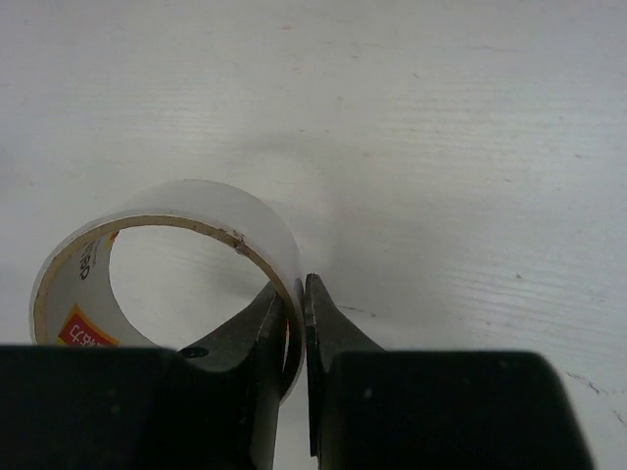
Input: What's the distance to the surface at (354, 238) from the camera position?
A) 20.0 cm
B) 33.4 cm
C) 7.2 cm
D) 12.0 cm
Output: A)
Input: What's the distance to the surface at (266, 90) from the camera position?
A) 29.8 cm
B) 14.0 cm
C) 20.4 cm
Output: C)
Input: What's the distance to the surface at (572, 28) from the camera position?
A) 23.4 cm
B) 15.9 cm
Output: B)
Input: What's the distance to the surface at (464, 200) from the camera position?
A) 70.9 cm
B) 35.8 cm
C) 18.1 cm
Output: C)
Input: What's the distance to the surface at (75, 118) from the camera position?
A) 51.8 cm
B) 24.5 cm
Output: B)
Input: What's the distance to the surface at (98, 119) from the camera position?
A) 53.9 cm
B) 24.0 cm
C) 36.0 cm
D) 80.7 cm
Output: B)
